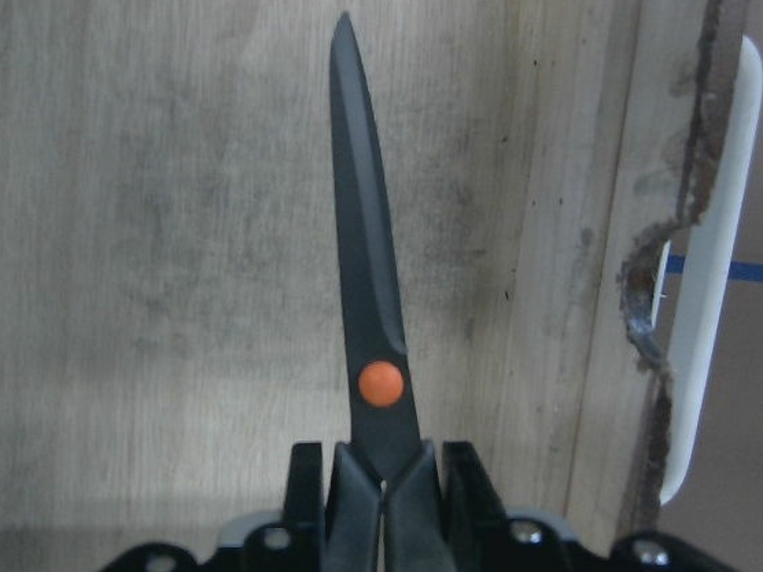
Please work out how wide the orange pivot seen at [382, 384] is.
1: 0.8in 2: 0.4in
2
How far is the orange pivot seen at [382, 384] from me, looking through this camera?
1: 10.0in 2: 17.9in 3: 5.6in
3
